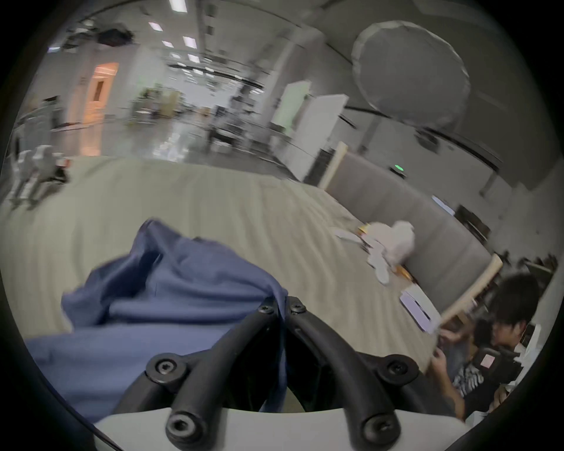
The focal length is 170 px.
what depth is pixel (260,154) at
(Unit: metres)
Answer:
4.032 metres.
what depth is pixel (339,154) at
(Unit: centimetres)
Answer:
106.1 centimetres.
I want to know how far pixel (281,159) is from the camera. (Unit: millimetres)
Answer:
3772 millimetres.
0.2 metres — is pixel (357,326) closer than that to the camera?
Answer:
No.
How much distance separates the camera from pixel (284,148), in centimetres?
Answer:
370.8 centimetres.
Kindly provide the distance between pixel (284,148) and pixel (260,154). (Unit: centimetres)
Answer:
70.5 centimetres.
